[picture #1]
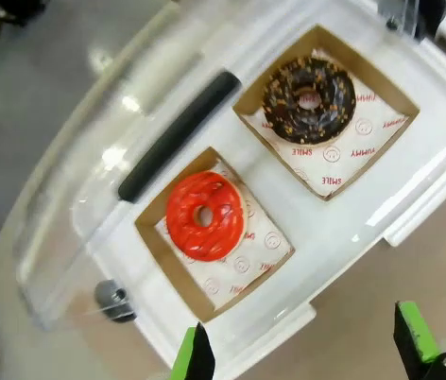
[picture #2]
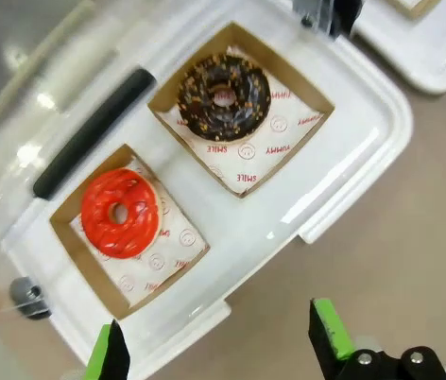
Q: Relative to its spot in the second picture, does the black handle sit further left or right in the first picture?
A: right
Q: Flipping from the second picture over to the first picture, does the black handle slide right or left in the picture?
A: right
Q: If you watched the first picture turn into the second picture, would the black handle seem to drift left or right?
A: left
